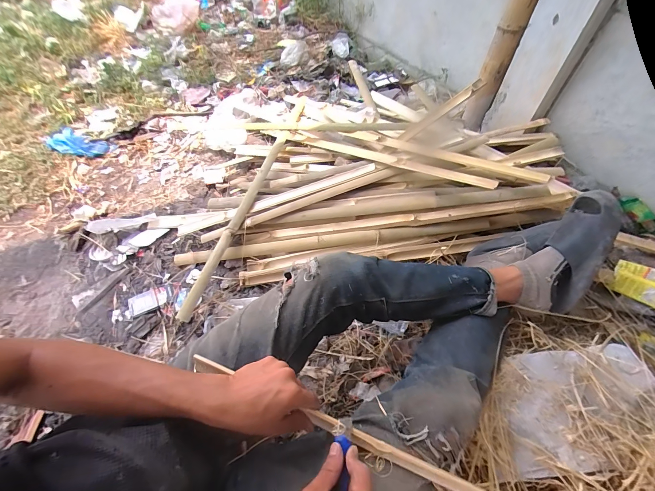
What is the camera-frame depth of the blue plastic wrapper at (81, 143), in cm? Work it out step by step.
Opposite edges: (50, 135), (104, 155)
True size across the view ~ 22.2 cm
Apparent size = sqrt((104 - 50)**2 + (155 - 135)**2) = 58 px
Focal length ~ 280 px
Depth = focal length * true size / apparent size = 280 * 22.2 / 58 = 107.2 cm
